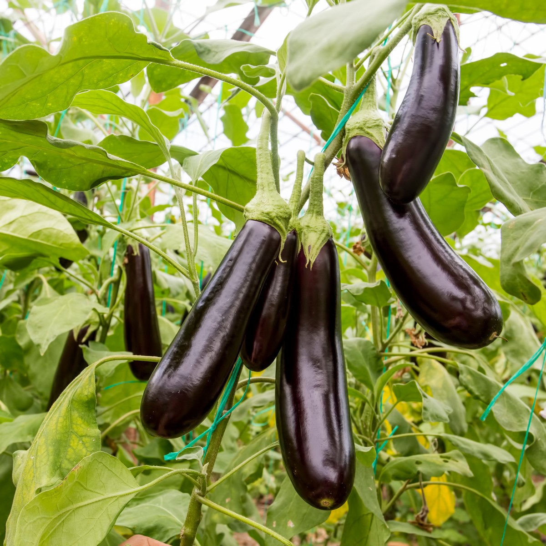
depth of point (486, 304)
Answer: Somewhere near 55 centimeters.
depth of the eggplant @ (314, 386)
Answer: Somewhere near 57 centimeters.
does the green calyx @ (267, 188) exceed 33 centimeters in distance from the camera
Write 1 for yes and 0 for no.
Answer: 1
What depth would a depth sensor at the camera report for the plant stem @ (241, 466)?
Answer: 69 centimeters, roughly.
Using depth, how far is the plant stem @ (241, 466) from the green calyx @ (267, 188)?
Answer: Just about 25 centimeters.
